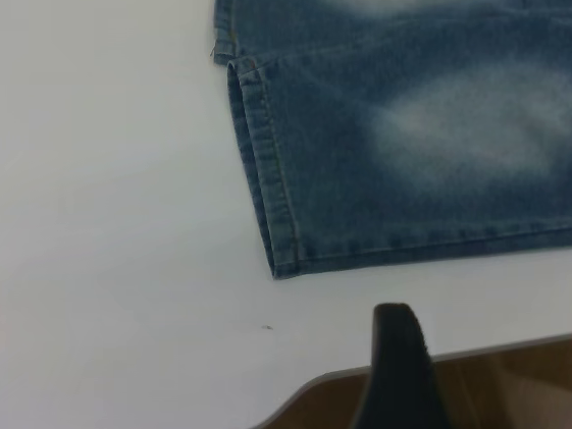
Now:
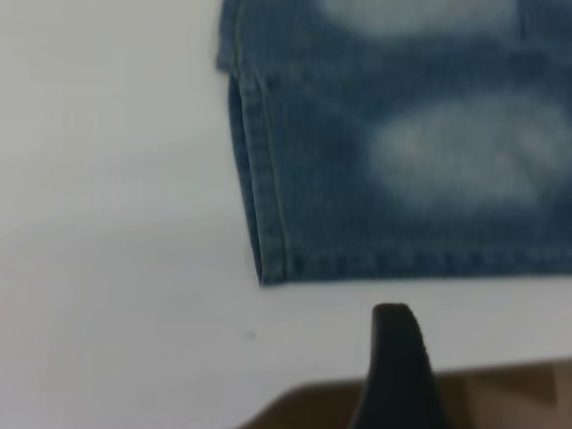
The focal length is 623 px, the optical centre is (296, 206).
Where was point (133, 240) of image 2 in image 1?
[142, 240]
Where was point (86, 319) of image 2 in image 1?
[101, 321]
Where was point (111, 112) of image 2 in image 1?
[112, 113]
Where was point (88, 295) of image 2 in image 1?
[101, 297]
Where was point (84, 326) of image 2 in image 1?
[99, 329]
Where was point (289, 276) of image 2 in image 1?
[301, 265]
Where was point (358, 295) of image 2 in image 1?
[373, 278]
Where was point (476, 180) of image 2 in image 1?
[486, 153]
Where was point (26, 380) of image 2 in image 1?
[45, 386]
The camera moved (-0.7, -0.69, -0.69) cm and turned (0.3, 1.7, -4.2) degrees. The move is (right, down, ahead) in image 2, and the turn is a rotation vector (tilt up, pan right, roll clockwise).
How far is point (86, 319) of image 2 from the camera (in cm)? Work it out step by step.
In image 1: (101, 321)
Lens distortion: small
Without the rotation = (101, 321) rotated by (-0.3, -1.7, 4.2) degrees = (72, 310)
Disparity in x = 72 - 86 = -14 px
Pixels from centre = 72 - 296 = -224 px
Depth = (focal length * move right - pixels from centre * move ahead) / disparity = (623 * (-0.7) - (-224) * (-0.69)) / (-14) = (-436.1 - 154.56) / (-14) = -590.66 / (-14) = 42.2 cm
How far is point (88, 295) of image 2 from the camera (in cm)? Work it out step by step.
In image 1: (101, 297)
Lens distortion: small
Without the rotation = (101, 297) rotated by (-0.3, -1.7, 4.2) degrees = (74, 286)
Disparity in x = 74 - 88 = -14 px
Pixels from centre = 74 - 296 = -222 px
Depth = (focal length * move right - pixels from centre * move ahead) / disparity = (623 * (-0.7) - (-222) * (-0.69)) / (-14) = (-436.1 - 153.18) / (-14) = -589.28 / (-14) = 42.1 cm
